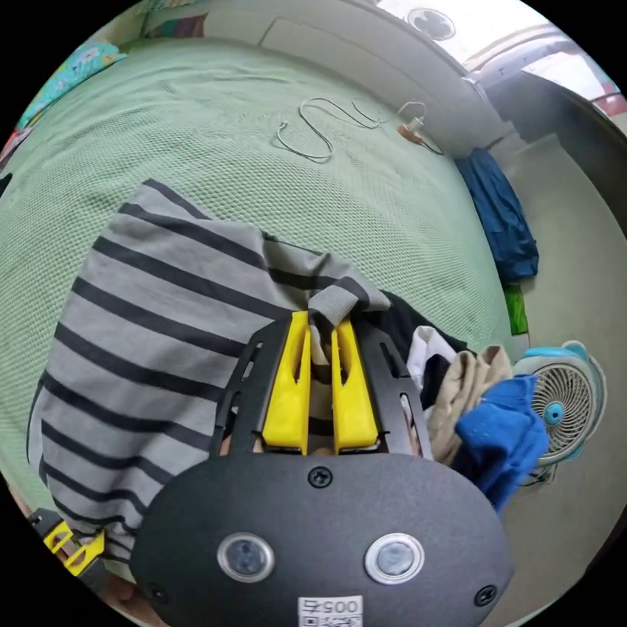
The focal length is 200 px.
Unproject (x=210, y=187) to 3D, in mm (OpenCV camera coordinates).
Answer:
(-107, -127, 173)

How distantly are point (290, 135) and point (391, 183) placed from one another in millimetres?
201

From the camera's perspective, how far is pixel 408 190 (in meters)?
0.345

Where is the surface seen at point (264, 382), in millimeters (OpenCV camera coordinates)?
(-19, 26, 76)

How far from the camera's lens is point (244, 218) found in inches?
7.12

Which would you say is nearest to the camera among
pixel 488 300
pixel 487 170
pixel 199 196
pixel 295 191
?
pixel 199 196

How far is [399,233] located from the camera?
27.7 centimetres

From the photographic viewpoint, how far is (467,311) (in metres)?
0.320

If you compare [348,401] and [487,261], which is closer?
[348,401]

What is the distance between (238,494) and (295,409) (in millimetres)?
34

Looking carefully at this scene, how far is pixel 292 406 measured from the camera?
0.068 m

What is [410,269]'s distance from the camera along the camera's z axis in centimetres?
26.1

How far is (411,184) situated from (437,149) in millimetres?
554

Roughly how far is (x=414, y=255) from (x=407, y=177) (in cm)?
24.1

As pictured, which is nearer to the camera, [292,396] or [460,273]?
[292,396]

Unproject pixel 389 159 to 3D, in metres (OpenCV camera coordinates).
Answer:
(0.162, -0.343, 0.362)

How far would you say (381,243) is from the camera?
0.248 m

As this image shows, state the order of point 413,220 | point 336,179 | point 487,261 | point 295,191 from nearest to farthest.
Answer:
point 295,191
point 336,179
point 413,220
point 487,261

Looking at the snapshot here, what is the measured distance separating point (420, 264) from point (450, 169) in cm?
72.7

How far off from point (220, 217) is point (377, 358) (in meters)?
0.181

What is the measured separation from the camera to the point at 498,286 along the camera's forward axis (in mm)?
476

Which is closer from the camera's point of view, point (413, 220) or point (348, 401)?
point (348, 401)

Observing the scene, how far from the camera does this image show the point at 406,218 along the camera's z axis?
0.990 ft
